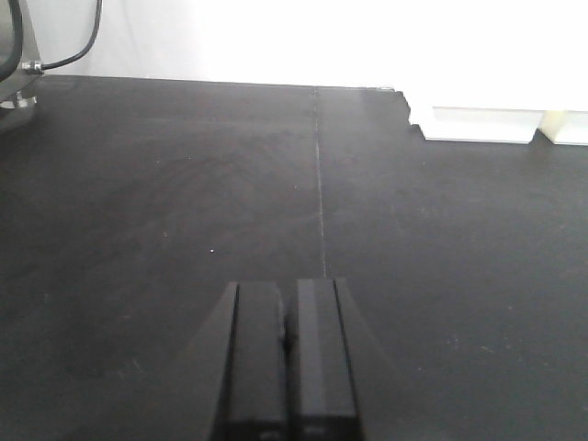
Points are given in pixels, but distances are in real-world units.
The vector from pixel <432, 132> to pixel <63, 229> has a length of 427 millimetres.
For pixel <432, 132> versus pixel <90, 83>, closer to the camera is pixel <432, 132>.
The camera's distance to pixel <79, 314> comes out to 313 millimetres.
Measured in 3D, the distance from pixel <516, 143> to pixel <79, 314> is 521 millimetres.
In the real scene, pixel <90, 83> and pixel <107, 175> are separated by 314 millimetres, point to point.
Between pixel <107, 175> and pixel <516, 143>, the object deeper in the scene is pixel <516, 143>.
